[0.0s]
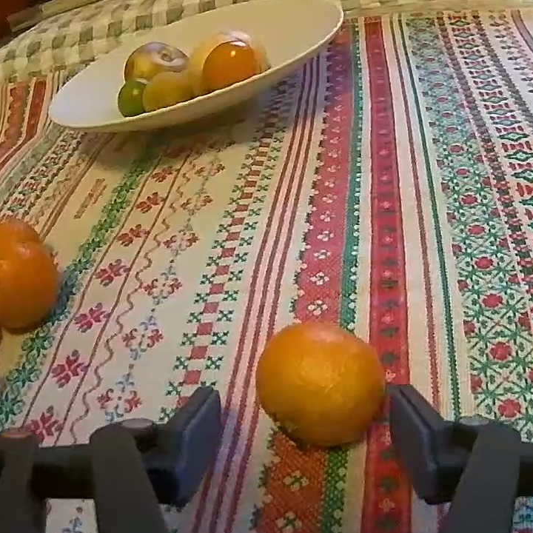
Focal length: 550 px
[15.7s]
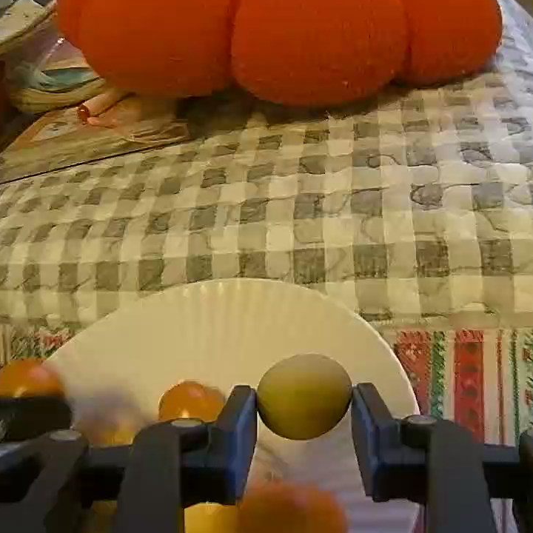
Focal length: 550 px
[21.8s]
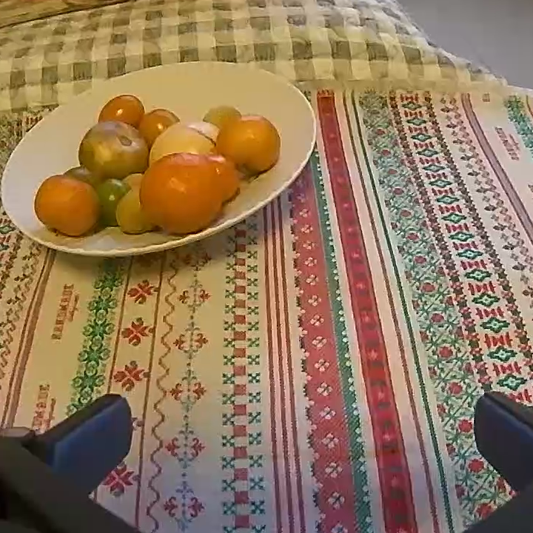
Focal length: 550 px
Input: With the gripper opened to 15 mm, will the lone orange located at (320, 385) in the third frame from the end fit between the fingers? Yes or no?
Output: no
